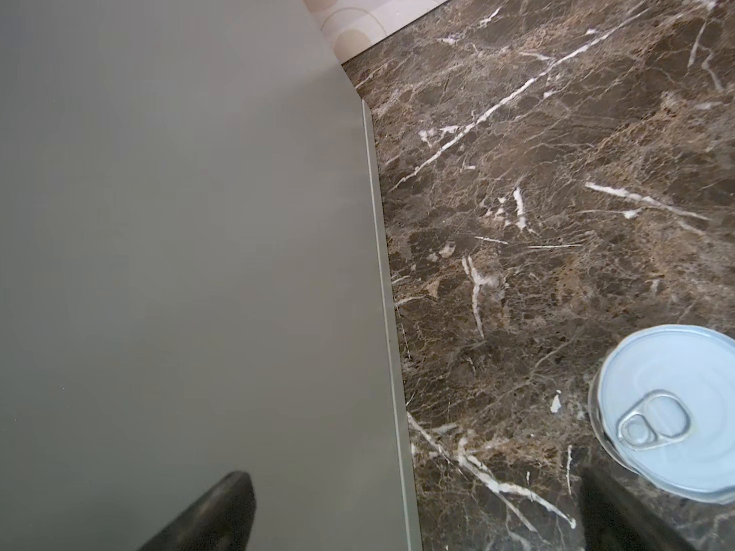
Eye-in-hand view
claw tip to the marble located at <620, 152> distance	12 inches
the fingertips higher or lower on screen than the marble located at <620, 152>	lower
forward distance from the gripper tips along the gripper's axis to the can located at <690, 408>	2 inches
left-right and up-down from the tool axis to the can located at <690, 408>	5 inches right, then 1 inch down
